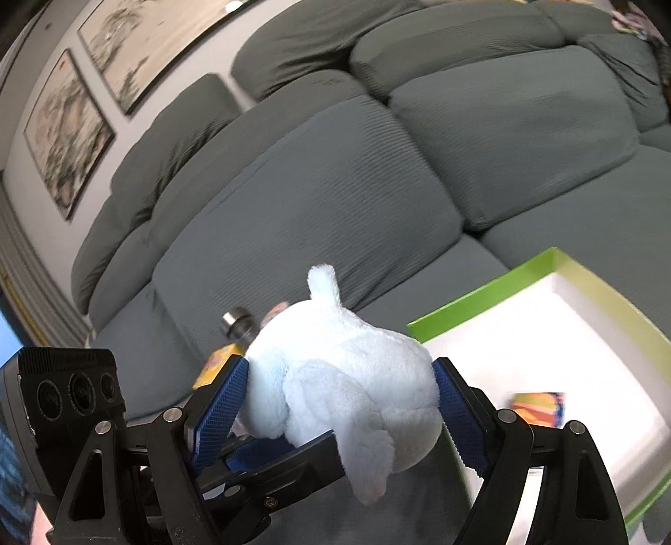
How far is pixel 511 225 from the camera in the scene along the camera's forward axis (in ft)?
1.414

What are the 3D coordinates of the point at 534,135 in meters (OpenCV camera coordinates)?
(0.377, -0.270, 0.369)

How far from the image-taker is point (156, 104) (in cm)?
68.5

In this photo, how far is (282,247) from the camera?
1.571ft

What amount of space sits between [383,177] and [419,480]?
43.5 cm

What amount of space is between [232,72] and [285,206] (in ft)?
1.887

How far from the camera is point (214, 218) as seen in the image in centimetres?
52.0

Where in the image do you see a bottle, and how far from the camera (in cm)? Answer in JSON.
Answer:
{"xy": [235, 322], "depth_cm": 48.5}

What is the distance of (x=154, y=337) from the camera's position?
615 mm

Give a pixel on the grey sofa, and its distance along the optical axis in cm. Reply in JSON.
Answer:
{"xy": [342, 183], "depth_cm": 44.4}

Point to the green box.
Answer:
(630, 319)

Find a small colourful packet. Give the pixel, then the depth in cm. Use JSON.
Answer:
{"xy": [538, 410], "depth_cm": 15.6}

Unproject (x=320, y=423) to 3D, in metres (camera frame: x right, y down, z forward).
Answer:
(-0.006, 0.058, 0.094)

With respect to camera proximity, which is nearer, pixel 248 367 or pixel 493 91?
pixel 248 367

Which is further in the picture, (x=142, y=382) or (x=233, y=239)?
(x=142, y=382)

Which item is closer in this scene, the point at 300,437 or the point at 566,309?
the point at 300,437

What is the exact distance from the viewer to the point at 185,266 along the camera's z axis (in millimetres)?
555

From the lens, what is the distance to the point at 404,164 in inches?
17.35

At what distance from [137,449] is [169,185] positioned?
0.787m

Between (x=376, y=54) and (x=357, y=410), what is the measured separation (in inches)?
26.81

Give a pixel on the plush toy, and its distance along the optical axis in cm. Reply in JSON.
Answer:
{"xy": [342, 382], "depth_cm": 9.6}

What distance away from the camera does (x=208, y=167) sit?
0.599 m
